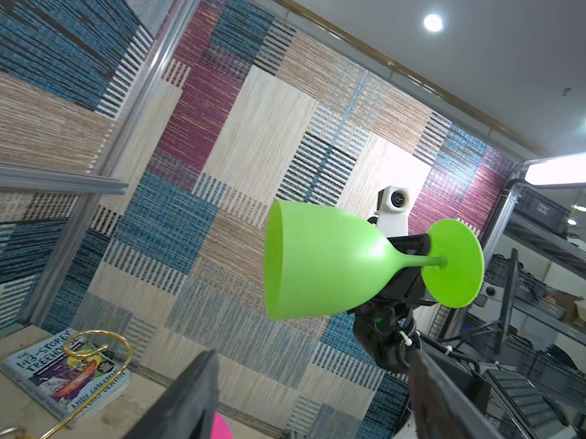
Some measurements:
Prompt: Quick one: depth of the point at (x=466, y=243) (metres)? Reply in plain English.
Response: Approximately 0.245 m.

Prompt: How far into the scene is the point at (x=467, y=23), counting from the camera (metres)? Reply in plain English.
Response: Roughly 1.640 m from the viewpoint.

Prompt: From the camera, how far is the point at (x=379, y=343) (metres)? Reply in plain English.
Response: Maybe 0.430 m.

